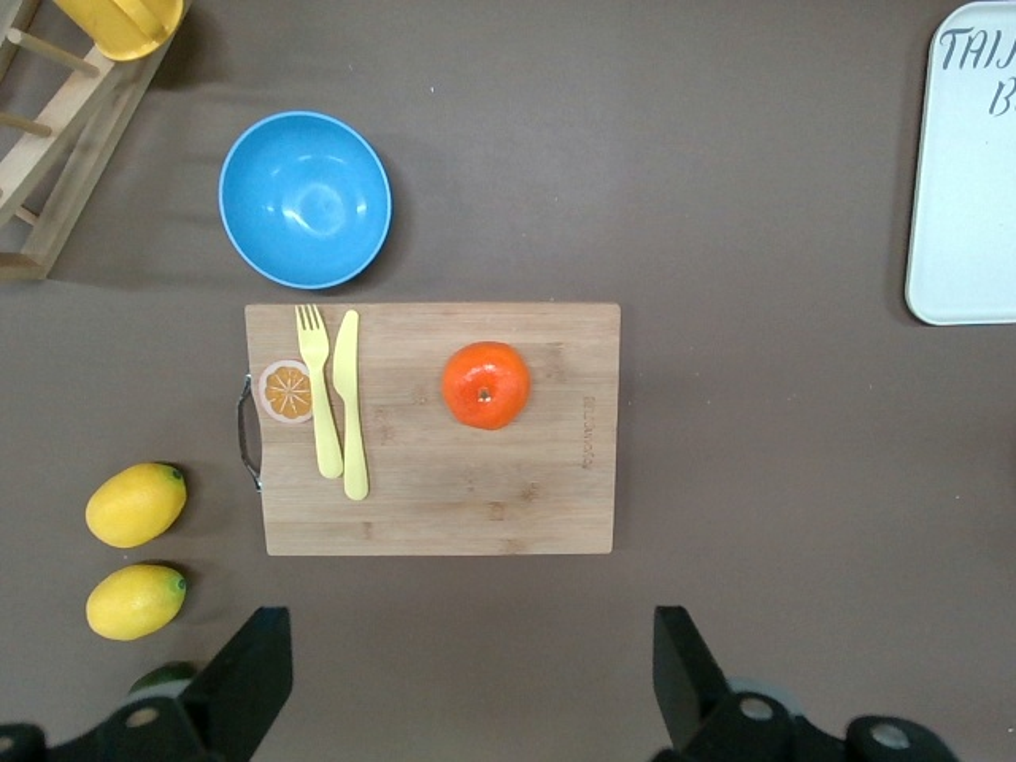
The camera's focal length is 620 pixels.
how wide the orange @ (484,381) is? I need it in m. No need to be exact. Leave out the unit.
0.07
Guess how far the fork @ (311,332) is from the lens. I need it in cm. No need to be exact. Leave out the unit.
53
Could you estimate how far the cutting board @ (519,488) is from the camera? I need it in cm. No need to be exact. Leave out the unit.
57
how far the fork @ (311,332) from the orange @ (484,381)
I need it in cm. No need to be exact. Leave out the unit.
16
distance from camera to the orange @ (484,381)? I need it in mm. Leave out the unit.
493
